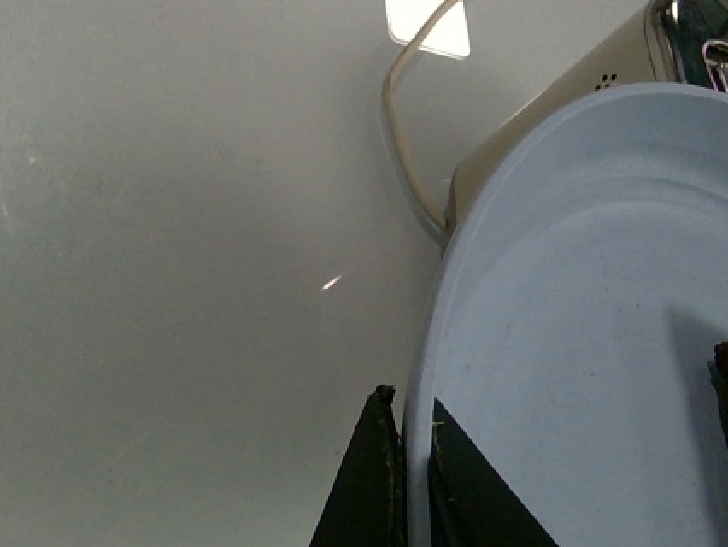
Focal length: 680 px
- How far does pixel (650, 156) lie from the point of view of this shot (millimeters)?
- Approximately 161 mm.
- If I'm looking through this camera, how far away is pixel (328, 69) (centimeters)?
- Approximately 44.2 cm.
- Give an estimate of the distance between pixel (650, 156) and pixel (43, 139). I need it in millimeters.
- Approximately 289 mm.
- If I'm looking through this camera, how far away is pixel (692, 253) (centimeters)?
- Approximately 17.0 cm.
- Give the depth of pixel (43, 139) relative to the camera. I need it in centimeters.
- Approximately 33.3 cm.
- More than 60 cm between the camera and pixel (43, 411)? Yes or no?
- No.
